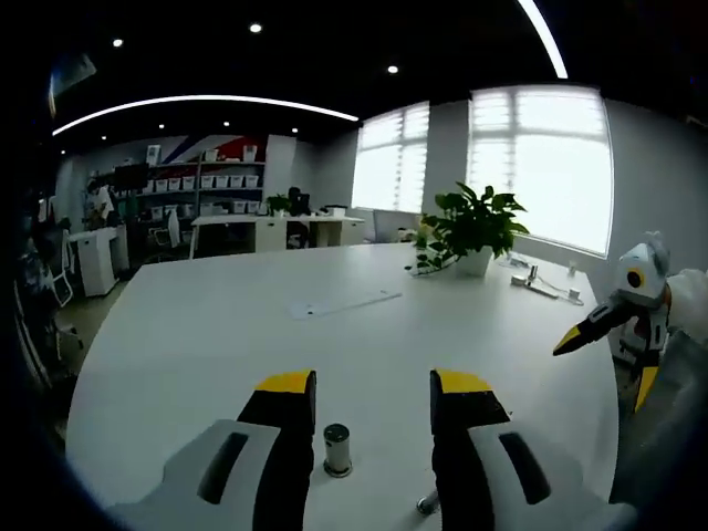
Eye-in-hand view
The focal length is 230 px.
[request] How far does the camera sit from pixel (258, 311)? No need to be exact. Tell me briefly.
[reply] 0.43 m or so.
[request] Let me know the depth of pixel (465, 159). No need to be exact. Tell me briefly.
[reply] The depth is 2.41 m.
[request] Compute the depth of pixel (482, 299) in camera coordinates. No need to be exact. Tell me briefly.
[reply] The camera is 0.62 m from pixel (482, 299).
